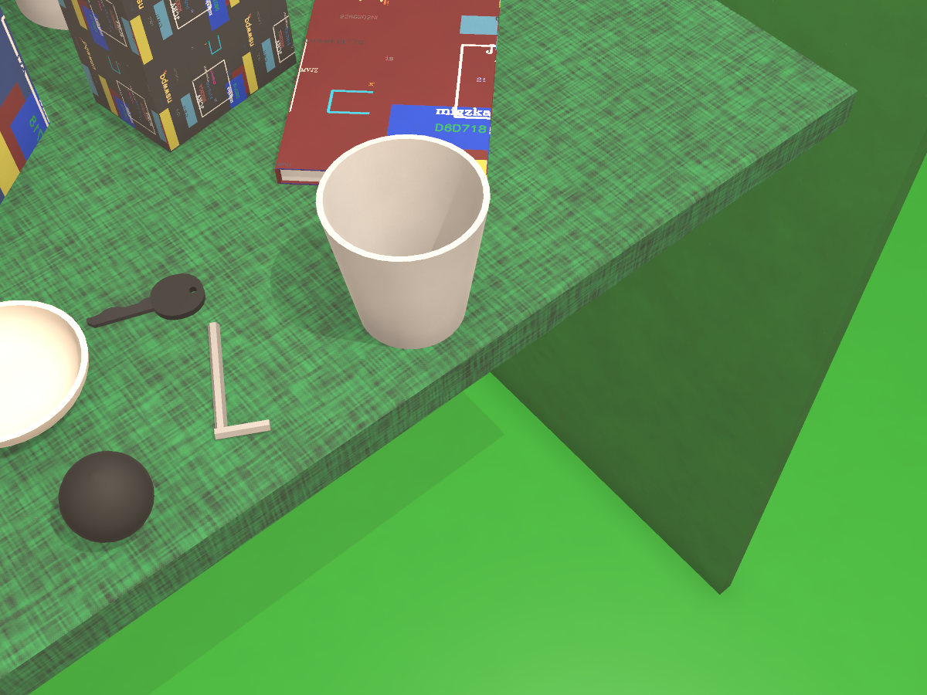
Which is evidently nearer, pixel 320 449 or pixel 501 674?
pixel 320 449

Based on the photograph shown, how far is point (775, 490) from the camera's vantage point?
1.489m

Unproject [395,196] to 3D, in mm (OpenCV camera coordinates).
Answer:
(-33, -75, 540)

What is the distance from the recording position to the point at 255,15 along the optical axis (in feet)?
2.040

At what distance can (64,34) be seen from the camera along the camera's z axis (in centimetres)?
69.2

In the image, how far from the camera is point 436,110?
62.8 cm

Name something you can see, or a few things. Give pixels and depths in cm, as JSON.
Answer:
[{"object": "cup", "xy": [405, 219], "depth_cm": 55.1}, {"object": "ball", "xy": [106, 496], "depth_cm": 45.7}]

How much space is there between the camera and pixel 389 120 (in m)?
0.624

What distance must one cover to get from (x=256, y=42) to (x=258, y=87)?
3.1 cm

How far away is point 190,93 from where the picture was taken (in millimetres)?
614

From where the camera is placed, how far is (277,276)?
574mm

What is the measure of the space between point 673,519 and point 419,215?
0.935m

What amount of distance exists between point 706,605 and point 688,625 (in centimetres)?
3.8

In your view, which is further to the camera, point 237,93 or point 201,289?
point 237,93

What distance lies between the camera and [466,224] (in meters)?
0.530

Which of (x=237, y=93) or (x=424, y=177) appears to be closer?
(x=424, y=177)

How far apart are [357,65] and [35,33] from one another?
0.703ft

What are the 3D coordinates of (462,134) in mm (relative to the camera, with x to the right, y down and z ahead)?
(-1, -120, 616)
